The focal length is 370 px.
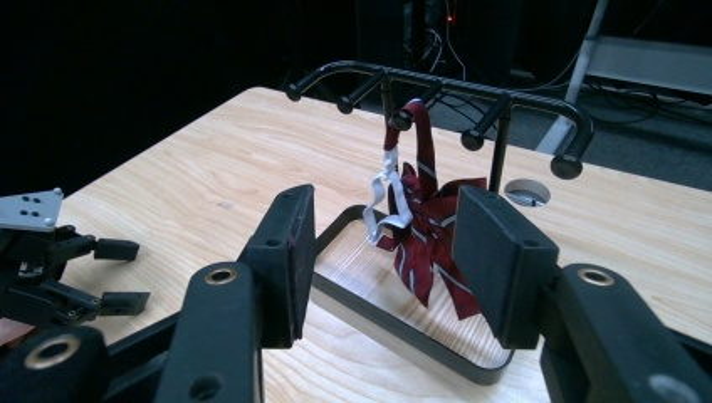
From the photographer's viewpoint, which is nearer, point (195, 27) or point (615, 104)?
point (195, 27)

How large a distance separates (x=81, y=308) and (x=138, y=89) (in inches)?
36.80

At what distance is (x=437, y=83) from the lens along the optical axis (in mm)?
238

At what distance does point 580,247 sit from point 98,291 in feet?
1.642

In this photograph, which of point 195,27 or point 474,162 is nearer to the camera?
point 474,162

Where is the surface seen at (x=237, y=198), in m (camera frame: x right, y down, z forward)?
(-0.153, -0.003, 0.474)

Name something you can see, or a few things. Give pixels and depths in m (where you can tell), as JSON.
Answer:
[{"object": "black rack", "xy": [471, 88], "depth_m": 0.232}, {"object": "white strap", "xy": [383, 202]}, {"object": "dark red striped bow tie", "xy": [432, 244]}]

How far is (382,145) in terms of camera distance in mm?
523

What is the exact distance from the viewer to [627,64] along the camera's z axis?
4.374ft

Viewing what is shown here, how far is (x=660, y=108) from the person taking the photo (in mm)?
1592

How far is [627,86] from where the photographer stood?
5.505ft

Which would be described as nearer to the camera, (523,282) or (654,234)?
(523,282)

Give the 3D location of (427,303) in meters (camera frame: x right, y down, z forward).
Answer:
(0.061, 0.086, 0.308)

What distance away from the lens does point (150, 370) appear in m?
0.061

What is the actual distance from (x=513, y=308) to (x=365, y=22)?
169.2 centimetres

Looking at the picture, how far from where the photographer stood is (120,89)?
3.303ft

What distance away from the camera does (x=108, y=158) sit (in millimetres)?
1024

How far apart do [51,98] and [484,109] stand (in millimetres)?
1593
